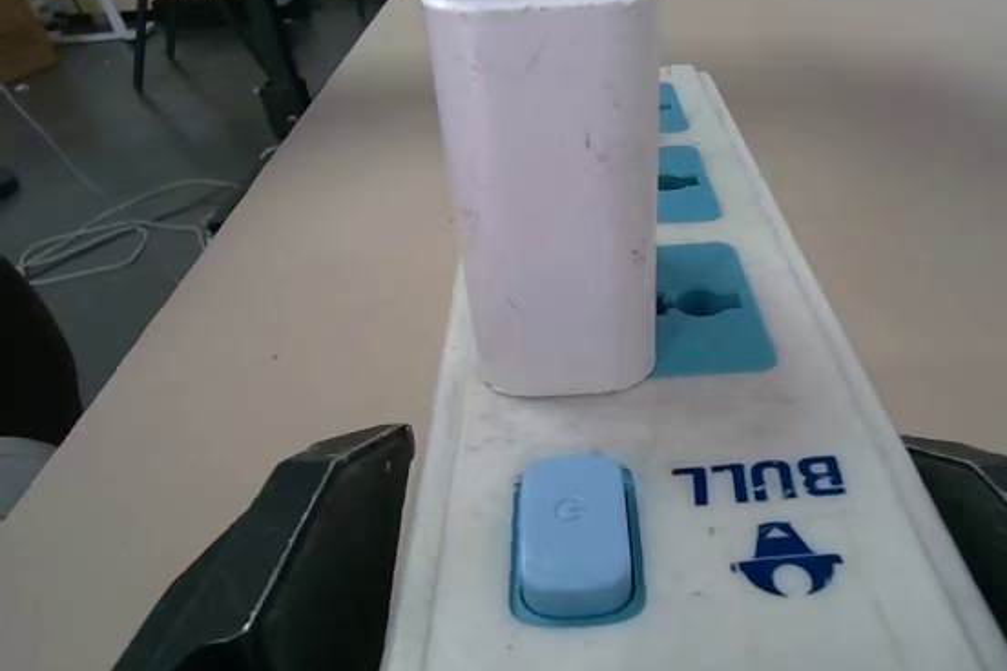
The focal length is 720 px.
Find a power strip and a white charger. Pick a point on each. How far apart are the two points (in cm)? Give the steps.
Power strip: pixel (767, 493), depth ≈ 7.5 cm
White charger: pixel (548, 179), depth ≈ 7.1 cm
Gap across the image ≈ 3.9 cm
Depth gap = 7.5 - 7.1 = 0.4 cm
Distance = sqrt(gap across the image^2 + depth gap^2) = sqrt(3.9^2 + 0.4^2) = 3.9 cm
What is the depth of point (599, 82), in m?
0.066
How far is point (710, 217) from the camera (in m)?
0.120
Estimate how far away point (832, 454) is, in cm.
7.9
